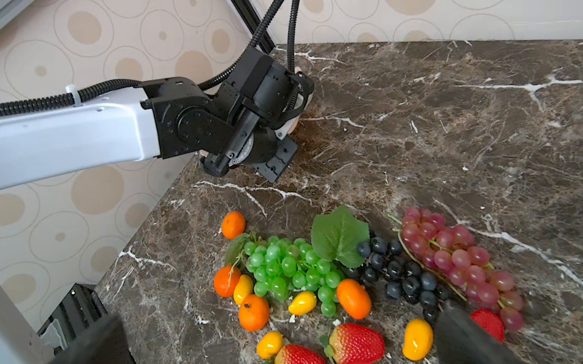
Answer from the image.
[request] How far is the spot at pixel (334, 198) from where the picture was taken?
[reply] approximately 51 centimeters
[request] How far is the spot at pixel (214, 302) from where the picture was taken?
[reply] approximately 53 centimeters
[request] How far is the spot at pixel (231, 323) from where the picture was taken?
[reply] approximately 49 centimeters
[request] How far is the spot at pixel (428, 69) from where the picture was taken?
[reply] approximately 56 centimeters
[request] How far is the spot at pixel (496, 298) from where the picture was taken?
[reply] approximately 33 centimeters
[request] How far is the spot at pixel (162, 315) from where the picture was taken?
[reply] approximately 56 centimeters
